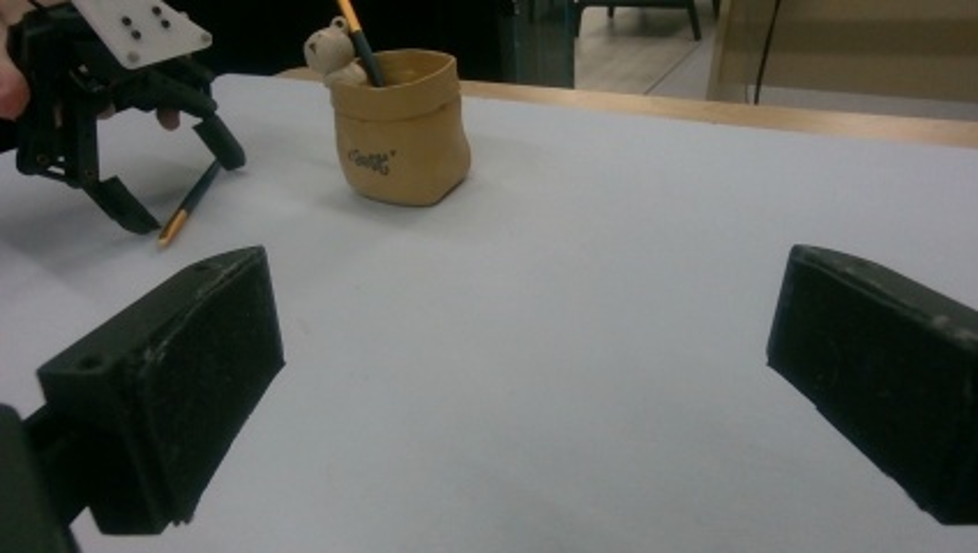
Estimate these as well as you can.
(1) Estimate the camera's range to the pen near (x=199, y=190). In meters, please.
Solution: 0.37 m
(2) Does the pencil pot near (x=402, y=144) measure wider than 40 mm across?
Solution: Yes
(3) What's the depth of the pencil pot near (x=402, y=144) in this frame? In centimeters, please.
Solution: 29 cm
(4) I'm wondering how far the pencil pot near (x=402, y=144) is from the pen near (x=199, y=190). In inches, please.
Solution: 7 in
